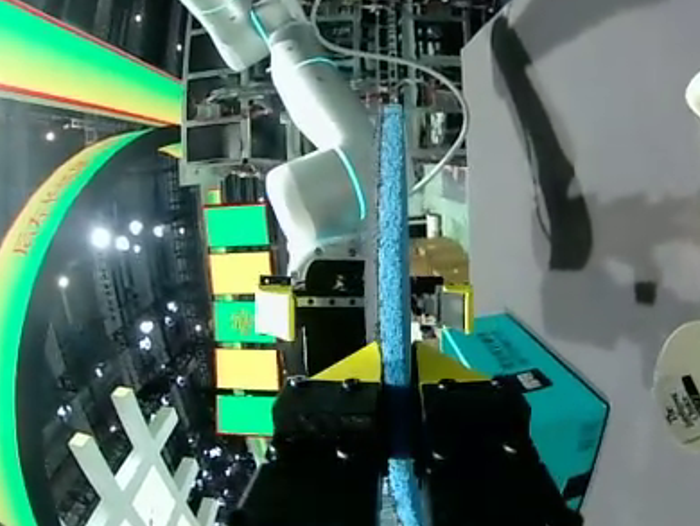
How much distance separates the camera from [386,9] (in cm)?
203.3

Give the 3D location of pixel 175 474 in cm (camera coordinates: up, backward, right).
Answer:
(-402.2, -577.1, -340.3)

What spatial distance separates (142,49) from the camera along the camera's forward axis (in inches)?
202.51

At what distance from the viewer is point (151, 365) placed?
6240mm

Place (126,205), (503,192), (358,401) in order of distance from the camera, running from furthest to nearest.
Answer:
(126,205) → (503,192) → (358,401)

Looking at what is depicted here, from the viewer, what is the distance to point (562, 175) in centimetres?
46.4

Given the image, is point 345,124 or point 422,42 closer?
point 345,124

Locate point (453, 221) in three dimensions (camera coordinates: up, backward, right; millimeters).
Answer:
(410, -3723, 1036)

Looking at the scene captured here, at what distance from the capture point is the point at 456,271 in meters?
2.875

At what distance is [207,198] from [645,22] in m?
7.333

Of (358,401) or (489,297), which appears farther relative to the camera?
(489,297)

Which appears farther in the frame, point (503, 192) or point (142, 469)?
point (142, 469)

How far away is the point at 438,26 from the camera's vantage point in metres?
2.196

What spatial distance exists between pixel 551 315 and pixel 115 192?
6.379 meters

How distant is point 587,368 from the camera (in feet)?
1.419

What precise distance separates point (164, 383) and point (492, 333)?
7351mm

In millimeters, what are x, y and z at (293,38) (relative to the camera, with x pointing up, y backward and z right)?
(334, -504, -99)

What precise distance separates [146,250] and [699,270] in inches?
284.83

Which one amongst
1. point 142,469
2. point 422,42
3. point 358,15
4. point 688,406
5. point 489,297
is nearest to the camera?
point 688,406

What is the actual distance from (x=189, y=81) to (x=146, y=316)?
5.406m

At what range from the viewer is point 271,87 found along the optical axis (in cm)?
213.5

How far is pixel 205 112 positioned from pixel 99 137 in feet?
13.832

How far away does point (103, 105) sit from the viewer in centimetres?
416.7
